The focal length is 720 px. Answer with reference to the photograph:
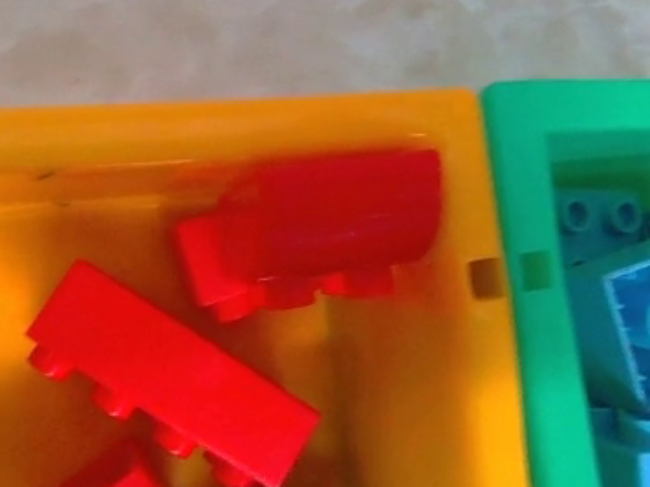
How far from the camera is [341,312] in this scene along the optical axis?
189 mm

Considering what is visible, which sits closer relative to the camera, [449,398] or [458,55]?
[449,398]

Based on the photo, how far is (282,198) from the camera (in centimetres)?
12.2

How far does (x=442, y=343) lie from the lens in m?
0.14

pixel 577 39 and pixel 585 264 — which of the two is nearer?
pixel 585 264

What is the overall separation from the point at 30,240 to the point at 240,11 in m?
0.08

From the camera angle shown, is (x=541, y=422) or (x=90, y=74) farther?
(x=90, y=74)

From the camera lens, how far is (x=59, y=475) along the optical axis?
0.578 ft

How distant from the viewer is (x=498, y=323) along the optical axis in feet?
0.42

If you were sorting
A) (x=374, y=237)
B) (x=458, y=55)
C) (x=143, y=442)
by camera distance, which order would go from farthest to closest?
1. (x=458, y=55)
2. (x=143, y=442)
3. (x=374, y=237)

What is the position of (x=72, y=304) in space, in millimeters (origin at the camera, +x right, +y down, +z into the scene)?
(-53, 13, 150)

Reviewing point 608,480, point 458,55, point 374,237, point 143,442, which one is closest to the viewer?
point 374,237

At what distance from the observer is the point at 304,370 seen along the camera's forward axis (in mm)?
195

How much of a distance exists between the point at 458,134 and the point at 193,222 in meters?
0.06

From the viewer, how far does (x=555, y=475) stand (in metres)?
0.13

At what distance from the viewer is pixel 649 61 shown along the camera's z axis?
0.24 m

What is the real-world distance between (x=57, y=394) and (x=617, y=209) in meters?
0.15

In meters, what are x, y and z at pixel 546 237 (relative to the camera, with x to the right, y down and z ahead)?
(0.040, -0.001, 0.132)

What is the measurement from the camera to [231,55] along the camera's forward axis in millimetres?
196

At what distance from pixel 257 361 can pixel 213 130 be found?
8.9 cm

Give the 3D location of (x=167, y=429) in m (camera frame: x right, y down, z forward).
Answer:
(-0.034, 0.039, 0.157)

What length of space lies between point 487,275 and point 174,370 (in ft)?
0.22

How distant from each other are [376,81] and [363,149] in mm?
90
